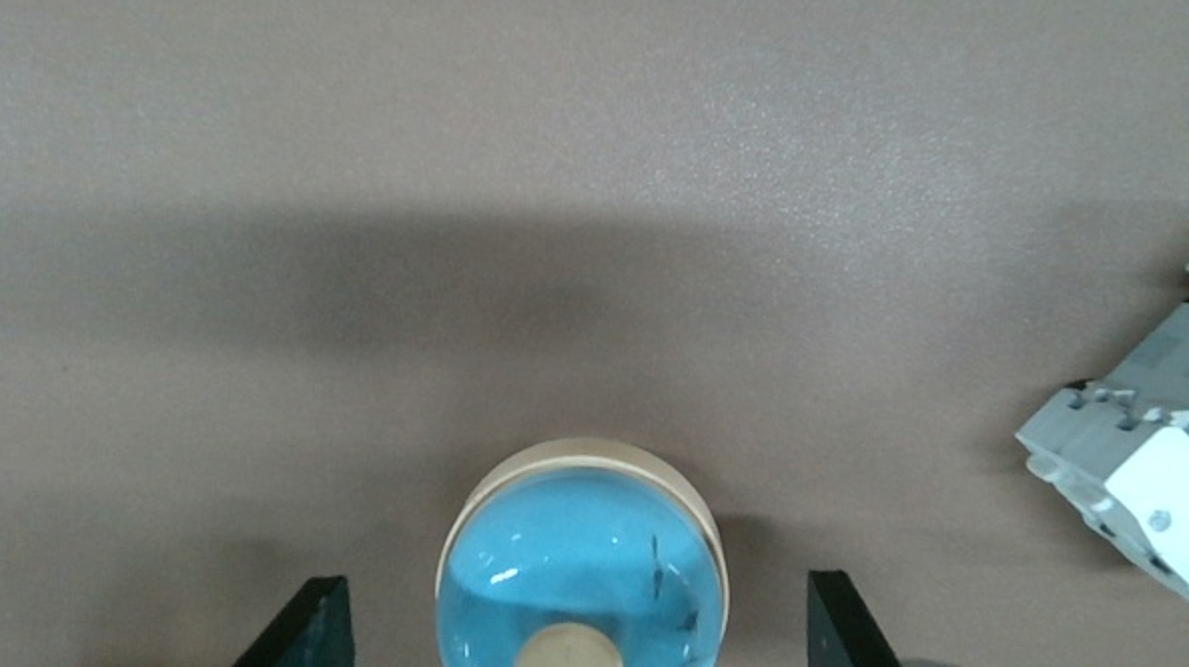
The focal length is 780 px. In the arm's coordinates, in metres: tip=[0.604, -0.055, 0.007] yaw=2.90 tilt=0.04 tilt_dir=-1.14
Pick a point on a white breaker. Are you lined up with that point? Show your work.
White breaker: pixel (1153, 447)
Going straight down, the gripper lands at: (579, 587)
Offset right in the picture ≈ 0.105 m
Offset up in the picture ≈ 0.035 m
Picture right, in the arm's axes = (cos(yaw), sin(yaw)) = (cos(2.90), sin(2.90)) = (-0.971, 0.239)
Picture up, in the arm's axes = (-sin(yaw), cos(yaw)) = (-0.239, -0.971)
Move = offset right × picture right + offset up × picture up = 0.105 × (-0.971, 0.239) + 0.035 × (-0.239, -0.971) = (-0.110, -0.009) m
Target = tip + move = (0.604, -0.055) + (-0.110, -0.009) = (0.494, -0.064) m
Length of the move = √((-0.110)² + (-0.009)²) = 0.110 m
Lined up (within 0.02 m)? 0.110 ≥ 0.02, so no
